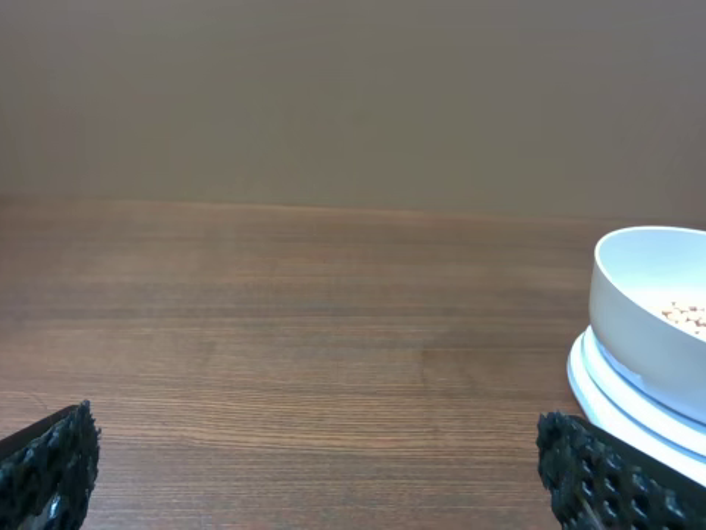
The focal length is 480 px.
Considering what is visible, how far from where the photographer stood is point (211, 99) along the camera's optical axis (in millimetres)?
545

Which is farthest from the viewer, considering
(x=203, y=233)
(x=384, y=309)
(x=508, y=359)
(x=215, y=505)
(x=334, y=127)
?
(x=334, y=127)

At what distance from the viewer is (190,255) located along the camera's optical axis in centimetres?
48.7

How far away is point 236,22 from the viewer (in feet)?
1.667

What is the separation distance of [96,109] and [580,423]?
1.991 ft

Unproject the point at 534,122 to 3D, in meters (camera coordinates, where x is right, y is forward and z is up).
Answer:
(0.216, 0.578, 0.169)

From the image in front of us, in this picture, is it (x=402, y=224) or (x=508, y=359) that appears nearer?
(x=508, y=359)

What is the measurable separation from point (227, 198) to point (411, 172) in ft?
0.773

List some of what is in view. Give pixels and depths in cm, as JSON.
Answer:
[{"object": "plain beige wall", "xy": [299, 89], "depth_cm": 54.5}]

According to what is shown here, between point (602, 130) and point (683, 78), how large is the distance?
0.097 metres

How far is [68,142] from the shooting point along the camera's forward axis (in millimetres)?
560

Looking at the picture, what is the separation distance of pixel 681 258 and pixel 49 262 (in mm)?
556

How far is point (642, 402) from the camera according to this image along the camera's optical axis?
296 millimetres

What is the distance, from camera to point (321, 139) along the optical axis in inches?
22.64

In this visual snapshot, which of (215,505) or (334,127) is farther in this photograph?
(334,127)

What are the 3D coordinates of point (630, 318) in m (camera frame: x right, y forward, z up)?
(0.159, 0.281, -0.031)

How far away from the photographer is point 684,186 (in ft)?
2.065

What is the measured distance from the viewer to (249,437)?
0.297m
